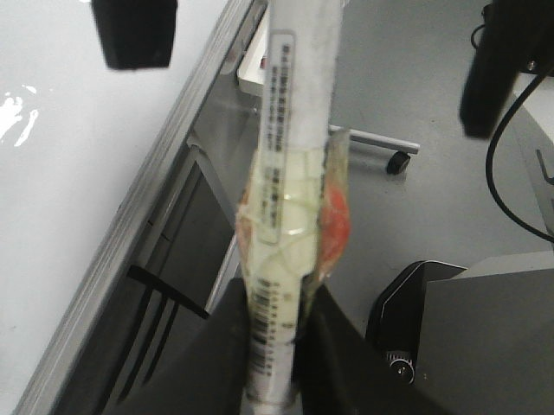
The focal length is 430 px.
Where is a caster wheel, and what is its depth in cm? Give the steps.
Position in the image: (398, 159)
Opposite edges: (392, 175), (403, 152)
Size in the image = √((403 − 392)² + (175 − 152)²) = 25 px
Real size ≈ 7.0 cm
Distance = focal length × real size / size in the image = 430 × 7.0 / 25 = 120.4 cm
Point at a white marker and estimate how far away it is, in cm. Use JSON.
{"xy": [290, 173], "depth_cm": 8.7}
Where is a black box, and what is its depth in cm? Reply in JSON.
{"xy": [485, 338], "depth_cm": 61.8}
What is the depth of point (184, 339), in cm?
53.9
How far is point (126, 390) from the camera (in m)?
0.414
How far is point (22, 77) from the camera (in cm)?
25.2
